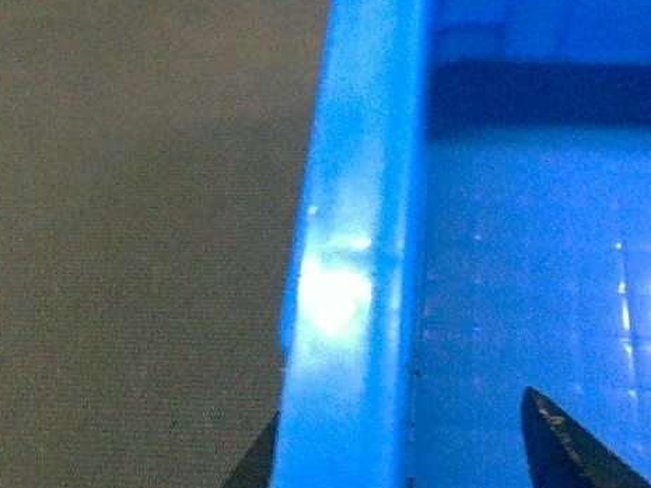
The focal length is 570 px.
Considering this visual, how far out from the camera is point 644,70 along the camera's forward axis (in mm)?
279

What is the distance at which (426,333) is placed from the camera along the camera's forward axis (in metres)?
0.23

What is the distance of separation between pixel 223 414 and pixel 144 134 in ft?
0.53

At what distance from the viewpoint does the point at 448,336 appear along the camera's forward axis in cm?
22.9

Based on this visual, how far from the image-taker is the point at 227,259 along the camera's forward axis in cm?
26.4

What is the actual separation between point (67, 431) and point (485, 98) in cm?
24.1

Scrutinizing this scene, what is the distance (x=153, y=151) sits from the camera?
30.4 cm

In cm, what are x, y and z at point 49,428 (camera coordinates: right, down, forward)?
(-11.3, 7.6, 23.3)

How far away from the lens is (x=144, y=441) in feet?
0.74

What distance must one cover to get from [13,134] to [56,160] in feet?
0.11

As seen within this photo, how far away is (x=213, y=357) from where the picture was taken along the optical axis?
24.1 centimetres

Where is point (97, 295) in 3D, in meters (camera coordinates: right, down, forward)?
(-0.103, 0.024, 0.263)

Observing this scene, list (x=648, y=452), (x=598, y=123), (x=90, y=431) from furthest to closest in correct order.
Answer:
(x=598, y=123) → (x=90, y=431) → (x=648, y=452)

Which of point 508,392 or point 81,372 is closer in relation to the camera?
point 508,392

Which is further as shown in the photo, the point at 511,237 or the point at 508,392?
the point at 511,237

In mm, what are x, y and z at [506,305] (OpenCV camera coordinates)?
(76, 26, 233)

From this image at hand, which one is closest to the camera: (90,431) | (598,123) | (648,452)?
(648,452)

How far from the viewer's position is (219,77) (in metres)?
0.33

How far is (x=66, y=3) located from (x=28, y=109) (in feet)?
0.29

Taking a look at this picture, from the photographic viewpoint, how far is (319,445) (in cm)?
7.0

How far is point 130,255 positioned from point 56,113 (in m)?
0.11

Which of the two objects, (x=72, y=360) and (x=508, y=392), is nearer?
(x=508, y=392)

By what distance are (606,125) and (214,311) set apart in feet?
0.67
